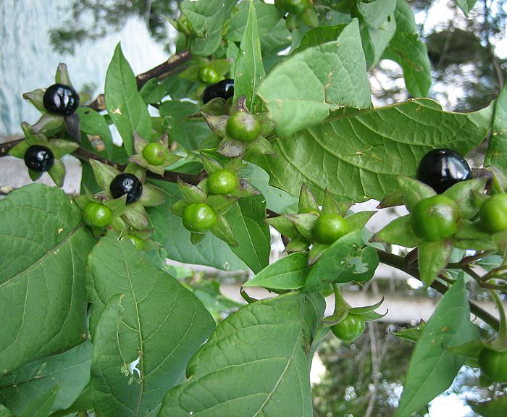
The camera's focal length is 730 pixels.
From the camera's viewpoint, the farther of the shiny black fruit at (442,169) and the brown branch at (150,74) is the brown branch.
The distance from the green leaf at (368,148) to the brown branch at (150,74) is 14 centimeters.
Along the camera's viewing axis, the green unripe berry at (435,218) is 20 centimeters out.
